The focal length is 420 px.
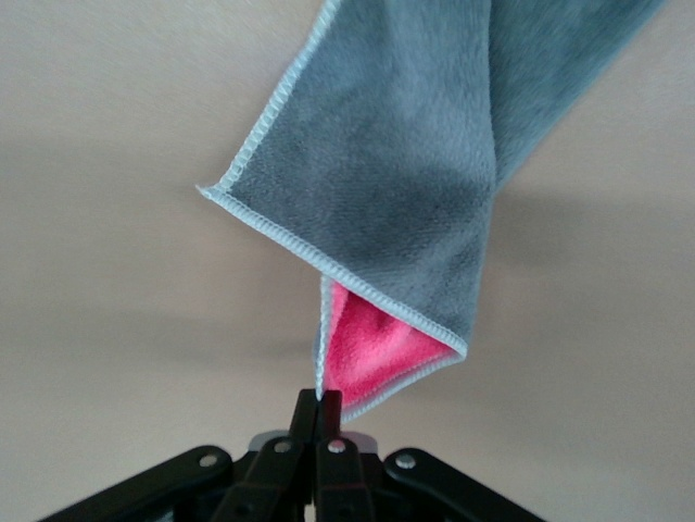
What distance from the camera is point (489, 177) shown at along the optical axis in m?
0.181

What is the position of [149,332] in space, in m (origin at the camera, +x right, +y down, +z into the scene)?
(-0.106, 0.037, 0.220)

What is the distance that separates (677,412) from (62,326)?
33.6 cm

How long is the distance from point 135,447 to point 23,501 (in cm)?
8.9

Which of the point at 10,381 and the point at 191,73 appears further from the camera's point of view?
the point at 10,381

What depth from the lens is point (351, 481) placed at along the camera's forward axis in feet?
0.322

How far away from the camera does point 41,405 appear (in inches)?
9.34

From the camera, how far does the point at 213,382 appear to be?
0.229m

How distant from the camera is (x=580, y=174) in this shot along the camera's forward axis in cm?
18.8

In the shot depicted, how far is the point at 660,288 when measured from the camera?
205mm

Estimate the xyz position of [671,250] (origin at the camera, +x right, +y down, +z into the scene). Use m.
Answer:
(0.153, -0.006, 0.199)

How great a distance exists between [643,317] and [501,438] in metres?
0.100

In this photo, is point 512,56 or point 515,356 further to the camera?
point 515,356

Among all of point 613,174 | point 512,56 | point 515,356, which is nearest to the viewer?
point 512,56

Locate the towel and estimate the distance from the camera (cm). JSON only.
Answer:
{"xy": [402, 185], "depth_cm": 18.3}

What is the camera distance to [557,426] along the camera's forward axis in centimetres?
23.5

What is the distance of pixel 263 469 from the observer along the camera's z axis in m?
0.107

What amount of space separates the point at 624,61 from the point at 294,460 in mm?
196
